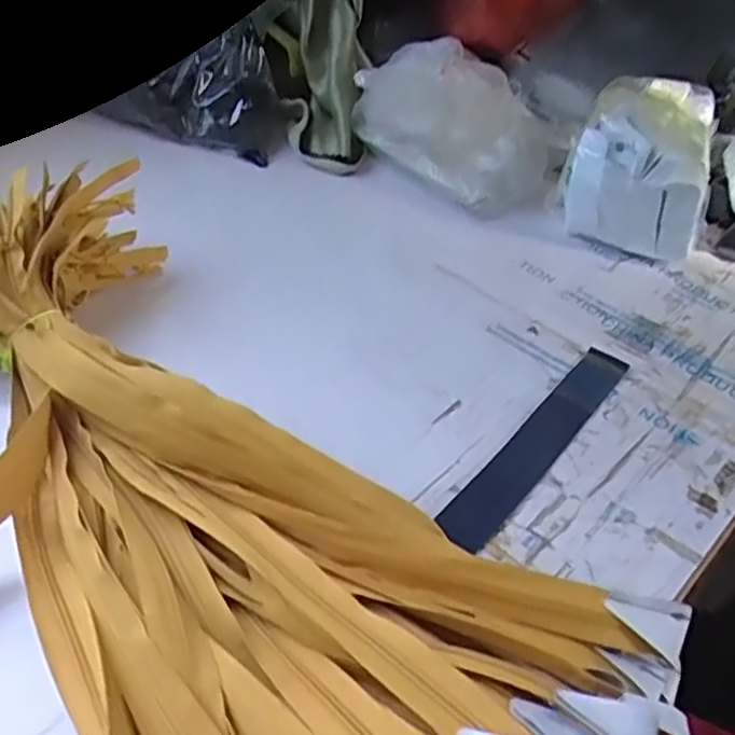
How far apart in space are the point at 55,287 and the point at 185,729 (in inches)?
15.52

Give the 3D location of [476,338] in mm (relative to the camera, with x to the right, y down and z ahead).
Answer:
(98, -26, 656)

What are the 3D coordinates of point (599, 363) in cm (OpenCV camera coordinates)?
(19.8, -0.3, 62.2)

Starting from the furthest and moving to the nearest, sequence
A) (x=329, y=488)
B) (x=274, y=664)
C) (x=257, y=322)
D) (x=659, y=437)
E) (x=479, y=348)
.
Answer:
(x=257, y=322)
(x=479, y=348)
(x=659, y=437)
(x=329, y=488)
(x=274, y=664)

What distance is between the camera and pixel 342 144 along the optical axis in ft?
2.821

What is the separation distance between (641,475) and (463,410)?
145 millimetres

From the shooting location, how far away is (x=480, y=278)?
2.358 feet

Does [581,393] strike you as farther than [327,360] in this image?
No

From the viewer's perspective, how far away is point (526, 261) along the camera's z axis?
28.78 inches

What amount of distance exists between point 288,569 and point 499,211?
47.1 cm

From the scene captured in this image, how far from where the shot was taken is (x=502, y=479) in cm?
54.1

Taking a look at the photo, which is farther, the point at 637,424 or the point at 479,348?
the point at 479,348

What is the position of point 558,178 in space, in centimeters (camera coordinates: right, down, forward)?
(19.6, -19.4, 74.6)

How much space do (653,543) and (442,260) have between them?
0.346 m

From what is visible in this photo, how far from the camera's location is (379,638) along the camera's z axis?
15.37 inches

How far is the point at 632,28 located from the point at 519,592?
831mm

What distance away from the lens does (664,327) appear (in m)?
0.678

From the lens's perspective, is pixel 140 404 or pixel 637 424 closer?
pixel 140 404

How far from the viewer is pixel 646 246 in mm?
727

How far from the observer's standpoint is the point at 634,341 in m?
0.656

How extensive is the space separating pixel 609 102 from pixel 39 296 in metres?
0.554

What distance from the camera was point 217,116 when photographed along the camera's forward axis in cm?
85.7

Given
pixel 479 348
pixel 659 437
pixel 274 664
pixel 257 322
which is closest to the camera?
pixel 274 664
